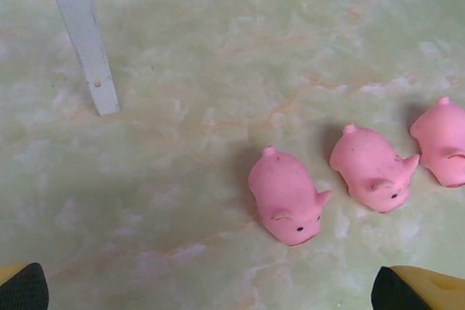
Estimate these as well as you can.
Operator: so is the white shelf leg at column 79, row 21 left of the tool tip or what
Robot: yes
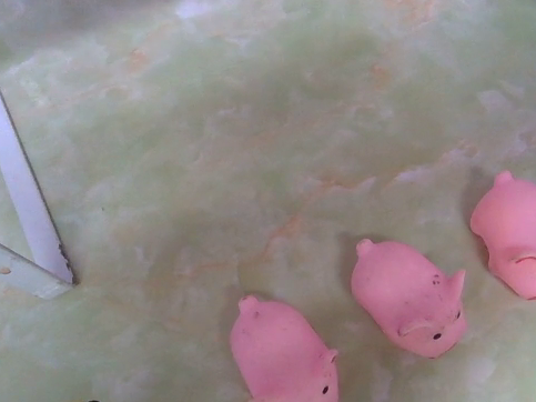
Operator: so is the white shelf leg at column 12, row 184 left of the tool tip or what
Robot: yes
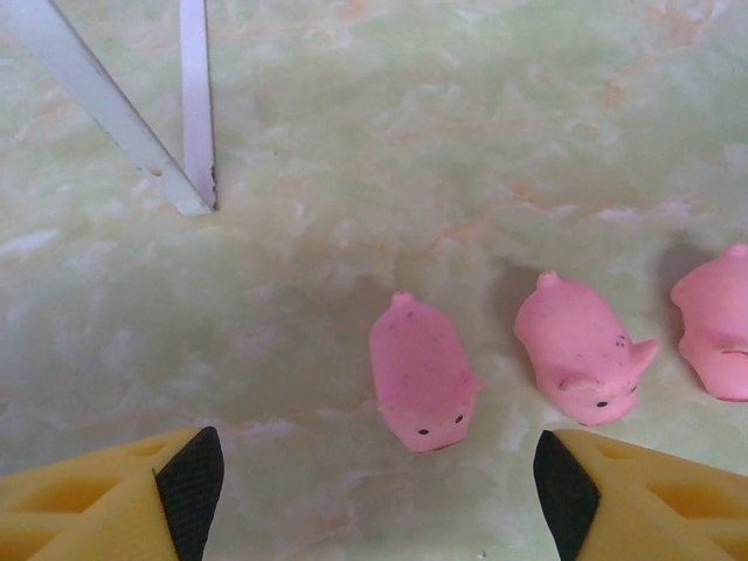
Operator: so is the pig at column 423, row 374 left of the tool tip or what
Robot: no
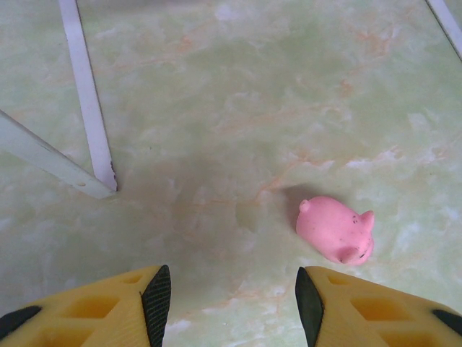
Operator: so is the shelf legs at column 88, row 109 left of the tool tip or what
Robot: yes
